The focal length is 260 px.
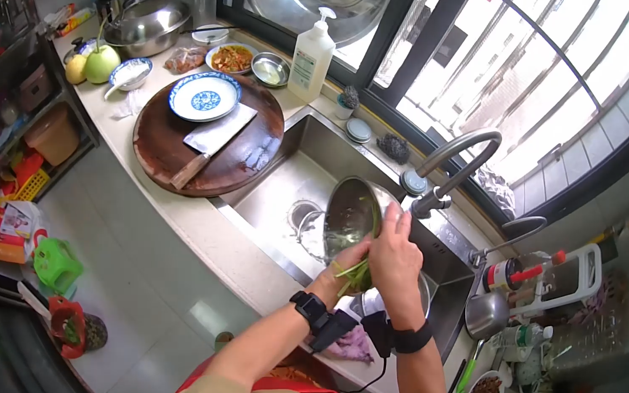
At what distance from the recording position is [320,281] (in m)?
0.378

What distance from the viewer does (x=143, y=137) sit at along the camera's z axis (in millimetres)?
501

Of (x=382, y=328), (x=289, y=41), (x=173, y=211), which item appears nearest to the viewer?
(x=382, y=328)

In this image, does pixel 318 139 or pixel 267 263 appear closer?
pixel 267 263

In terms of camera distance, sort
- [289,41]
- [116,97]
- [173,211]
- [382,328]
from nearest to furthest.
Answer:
[382,328] < [173,211] < [116,97] < [289,41]

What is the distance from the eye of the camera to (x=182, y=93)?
1.849 ft

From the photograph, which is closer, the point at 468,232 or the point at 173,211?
the point at 173,211

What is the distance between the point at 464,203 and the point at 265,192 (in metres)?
0.612

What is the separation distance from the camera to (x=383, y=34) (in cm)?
52.8

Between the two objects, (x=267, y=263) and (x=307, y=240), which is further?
(x=307, y=240)

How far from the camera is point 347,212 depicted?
57.9cm

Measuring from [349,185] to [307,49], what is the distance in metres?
0.356

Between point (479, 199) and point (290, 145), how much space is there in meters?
0.625

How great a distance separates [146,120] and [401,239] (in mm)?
622

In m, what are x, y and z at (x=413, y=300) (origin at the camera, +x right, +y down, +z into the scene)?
(0.137, 0.141, 0.313)

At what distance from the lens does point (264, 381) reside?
0.400 meters

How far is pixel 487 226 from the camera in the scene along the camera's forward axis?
0.676 meters

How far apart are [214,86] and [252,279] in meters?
0.495

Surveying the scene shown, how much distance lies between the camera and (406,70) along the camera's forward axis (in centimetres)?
61.0

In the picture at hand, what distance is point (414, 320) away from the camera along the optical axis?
300mm

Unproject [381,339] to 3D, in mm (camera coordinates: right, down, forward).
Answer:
(103, 214, 337)

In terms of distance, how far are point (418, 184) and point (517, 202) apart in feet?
1.490

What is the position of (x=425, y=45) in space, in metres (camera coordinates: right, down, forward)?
(0.288, -0.378, 0.530)
